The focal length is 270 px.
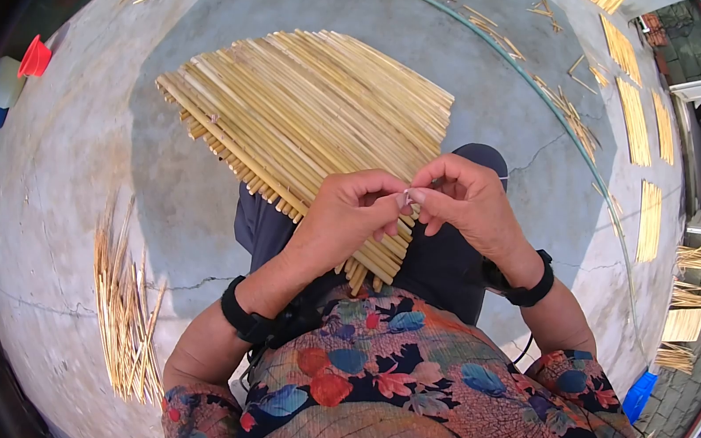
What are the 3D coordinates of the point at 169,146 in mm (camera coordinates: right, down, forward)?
(-604, -243, 732)

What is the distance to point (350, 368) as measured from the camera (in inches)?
8.15

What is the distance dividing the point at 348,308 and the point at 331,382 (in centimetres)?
11.3

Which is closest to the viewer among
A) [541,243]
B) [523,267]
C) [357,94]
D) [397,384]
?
[397,384]

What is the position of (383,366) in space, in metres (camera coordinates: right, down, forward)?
(0.027, 0.128, 0.211)

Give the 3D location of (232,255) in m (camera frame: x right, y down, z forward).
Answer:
(-0.361, 0.107, 0.769)

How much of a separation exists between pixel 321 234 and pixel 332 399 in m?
0.131

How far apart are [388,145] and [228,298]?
1.145 ft

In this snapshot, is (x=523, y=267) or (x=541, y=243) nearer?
(x=523, y=267)

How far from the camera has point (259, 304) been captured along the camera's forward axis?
0.223 metres

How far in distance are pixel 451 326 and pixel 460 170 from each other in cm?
16.5

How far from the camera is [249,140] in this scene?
288 millimetres

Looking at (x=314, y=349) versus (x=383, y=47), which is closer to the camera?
(x=314, y=349)

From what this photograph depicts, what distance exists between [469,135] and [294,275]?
0.780m

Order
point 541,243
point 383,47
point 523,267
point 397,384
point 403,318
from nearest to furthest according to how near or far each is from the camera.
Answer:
point 397,384, point 523,267, point 403,318, point 383,47, point 541,243

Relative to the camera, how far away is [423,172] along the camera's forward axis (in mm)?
236

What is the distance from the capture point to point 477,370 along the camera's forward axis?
0.192m

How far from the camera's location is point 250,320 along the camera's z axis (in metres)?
0.228

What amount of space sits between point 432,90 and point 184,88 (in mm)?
649

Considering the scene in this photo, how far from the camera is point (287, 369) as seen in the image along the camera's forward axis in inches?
8.20

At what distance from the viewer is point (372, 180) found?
0.227 meters

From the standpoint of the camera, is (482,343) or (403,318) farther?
(403,318)

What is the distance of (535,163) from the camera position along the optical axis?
0.806 meters
